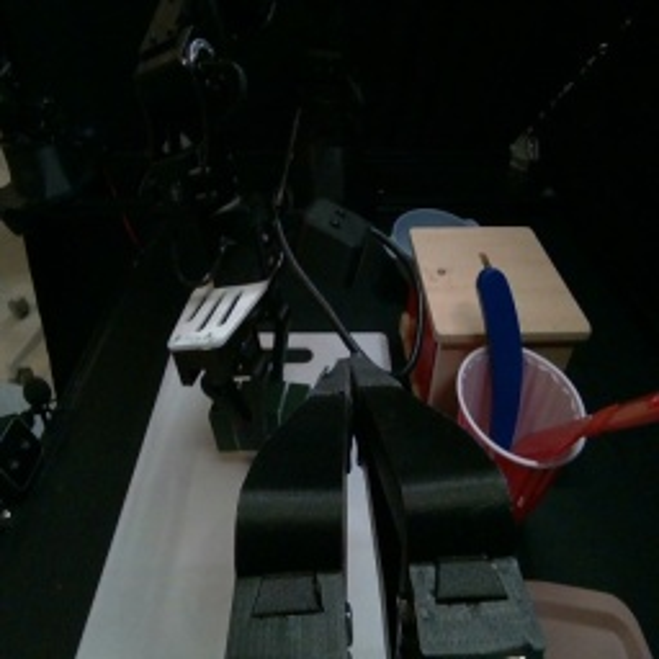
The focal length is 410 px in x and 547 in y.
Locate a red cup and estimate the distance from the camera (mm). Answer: column 529, row 392, 374 millimetres
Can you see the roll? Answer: No.
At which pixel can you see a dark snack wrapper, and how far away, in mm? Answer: No dark snack wrapper visible.
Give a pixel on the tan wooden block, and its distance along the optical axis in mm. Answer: column 549, row 292, 420 millimetres
